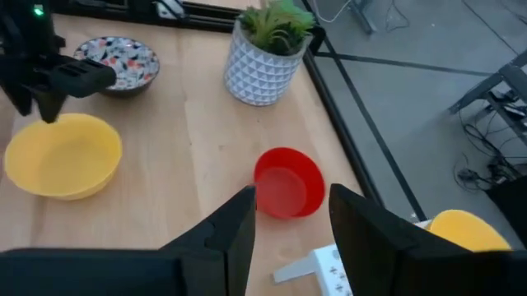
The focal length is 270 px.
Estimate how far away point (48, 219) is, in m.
0.321
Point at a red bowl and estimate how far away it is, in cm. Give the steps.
Position in the image: (288, 176)
Edges: (285, 147), (292, 217)
Size in pixels = sqrt((292 - 285)^2 + (217 - 147)^2) = 70 px
Real size: about 11.3 cm
Depth = focal length * real size / size in pixels = 270 * 11.3 / 70 = 43.6 cm
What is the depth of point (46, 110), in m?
0.309
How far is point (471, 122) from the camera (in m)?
2.408
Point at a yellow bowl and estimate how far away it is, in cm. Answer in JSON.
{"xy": [62, 153], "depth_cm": 35.8}
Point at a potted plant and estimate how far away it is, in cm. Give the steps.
Position in the image: (272, 36)
Edges: (232, 34), (298, 65)
Size in pixels = sqrt((298 - 232)^2 + (65 - 34)^2) = 73 px
Real size: about 12.4 cm
Depth = focal length * real size / size in pixels = 270 * 12.4 / 73 = 45.9 cm
